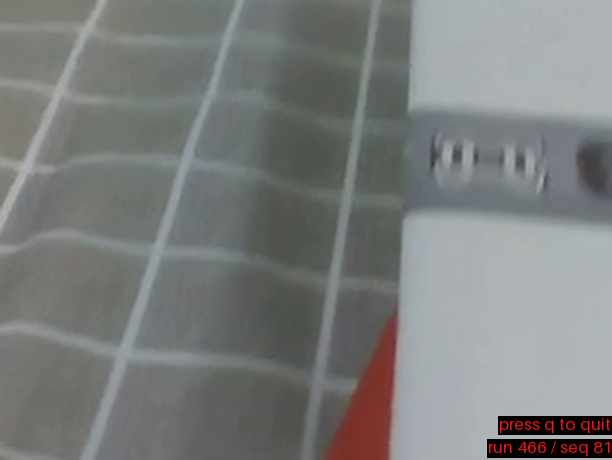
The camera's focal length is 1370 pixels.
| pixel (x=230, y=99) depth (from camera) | 434mm |
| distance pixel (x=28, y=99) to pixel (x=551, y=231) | 202mm |
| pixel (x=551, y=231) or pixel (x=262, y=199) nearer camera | Pixel (x=551, y=231) |
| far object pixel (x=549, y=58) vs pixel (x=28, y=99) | Pixel (x=28, y=99) |
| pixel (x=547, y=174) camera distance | 312mm |
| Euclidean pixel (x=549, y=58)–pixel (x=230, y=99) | 117mm |
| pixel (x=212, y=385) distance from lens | 332mm |
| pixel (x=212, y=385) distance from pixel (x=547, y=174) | 94mm |
